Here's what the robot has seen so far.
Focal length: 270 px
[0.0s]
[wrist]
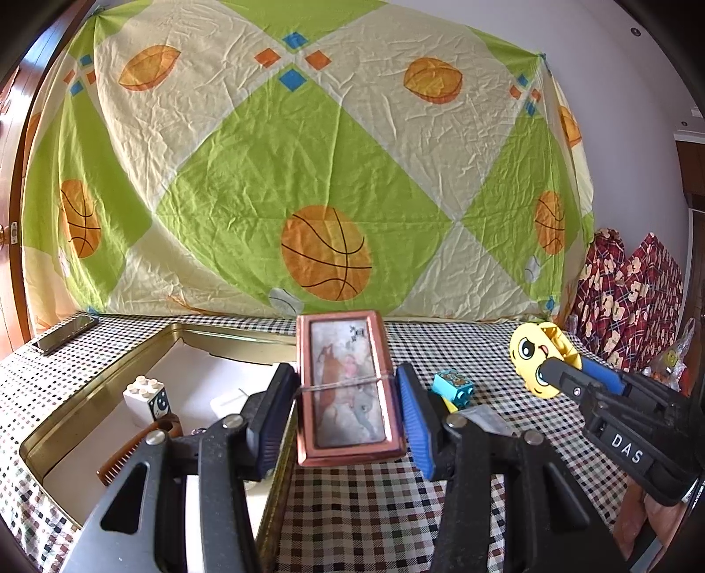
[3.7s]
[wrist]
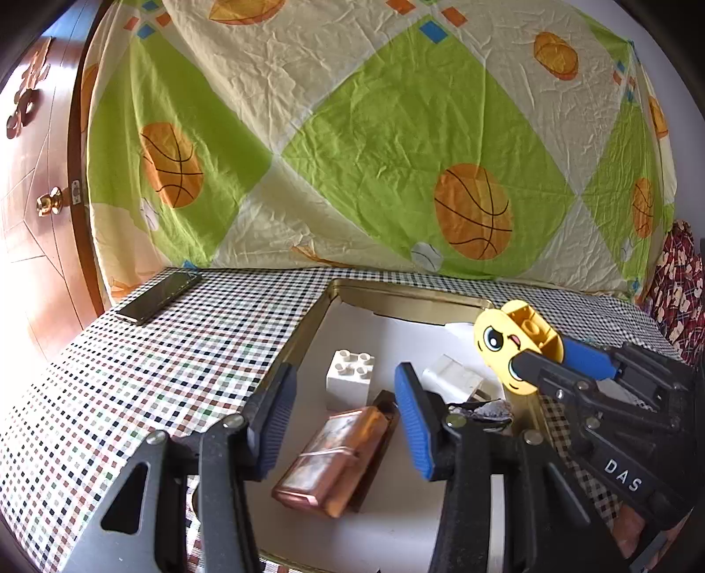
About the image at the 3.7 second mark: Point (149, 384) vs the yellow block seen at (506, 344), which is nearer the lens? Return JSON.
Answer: {"value": "yellow block seen at (506, 344)"}
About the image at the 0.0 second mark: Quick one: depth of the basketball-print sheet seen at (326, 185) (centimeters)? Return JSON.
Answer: {"value_cm": 40.4}
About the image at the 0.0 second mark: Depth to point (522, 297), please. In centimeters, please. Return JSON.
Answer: {"value_cm": 54.2}
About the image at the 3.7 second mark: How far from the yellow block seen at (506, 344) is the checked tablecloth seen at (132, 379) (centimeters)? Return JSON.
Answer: {"value_cm": 33.1}
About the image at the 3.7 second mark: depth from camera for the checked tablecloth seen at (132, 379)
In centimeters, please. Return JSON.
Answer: {"value_cm": 20.8}
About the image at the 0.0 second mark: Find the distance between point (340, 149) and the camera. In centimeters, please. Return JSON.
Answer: {"value_cm": 39.1}
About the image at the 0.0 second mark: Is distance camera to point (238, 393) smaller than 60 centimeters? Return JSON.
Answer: {"value": true}
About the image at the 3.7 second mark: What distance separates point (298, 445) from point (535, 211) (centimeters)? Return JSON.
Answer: {"value_cm": 49.7}
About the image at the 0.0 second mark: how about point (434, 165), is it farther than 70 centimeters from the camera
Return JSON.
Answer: {"value": false}
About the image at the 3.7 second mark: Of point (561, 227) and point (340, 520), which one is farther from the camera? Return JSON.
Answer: {"value": "point (561, 227)"}
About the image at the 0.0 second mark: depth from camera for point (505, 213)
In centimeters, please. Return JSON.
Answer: {"value_cm": 48.0}
